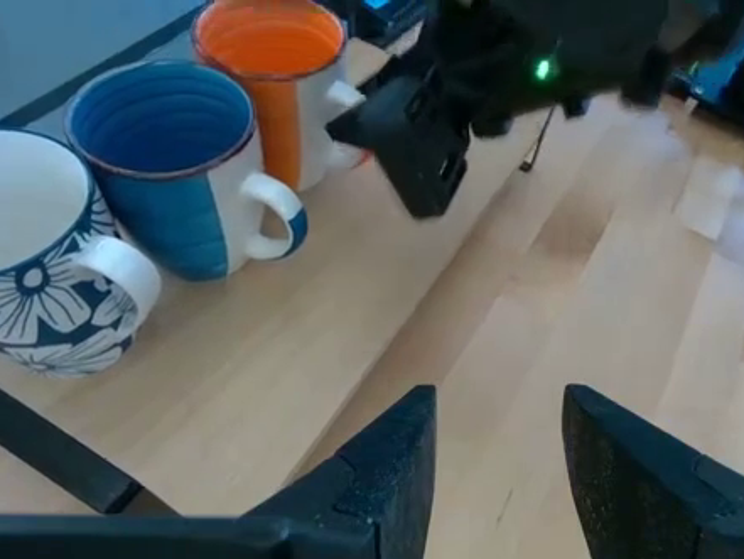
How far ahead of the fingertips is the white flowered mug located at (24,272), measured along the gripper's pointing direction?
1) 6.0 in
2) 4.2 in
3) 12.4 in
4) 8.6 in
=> 2
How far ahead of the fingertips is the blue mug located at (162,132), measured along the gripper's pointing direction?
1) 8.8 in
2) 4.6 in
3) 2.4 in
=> 1
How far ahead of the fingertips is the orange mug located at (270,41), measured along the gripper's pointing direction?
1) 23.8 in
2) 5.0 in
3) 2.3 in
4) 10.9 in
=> 4
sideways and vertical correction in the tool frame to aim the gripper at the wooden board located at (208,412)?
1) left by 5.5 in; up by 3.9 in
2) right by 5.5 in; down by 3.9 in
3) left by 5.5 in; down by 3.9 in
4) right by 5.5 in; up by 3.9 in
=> 3
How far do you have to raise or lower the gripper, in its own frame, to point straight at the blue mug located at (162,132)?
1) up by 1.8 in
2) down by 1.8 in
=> 1
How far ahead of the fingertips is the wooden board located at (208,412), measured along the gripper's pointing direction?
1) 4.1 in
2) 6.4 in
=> 2
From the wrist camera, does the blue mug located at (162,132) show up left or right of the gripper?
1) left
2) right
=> 1
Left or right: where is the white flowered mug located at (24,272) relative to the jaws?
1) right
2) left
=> 2
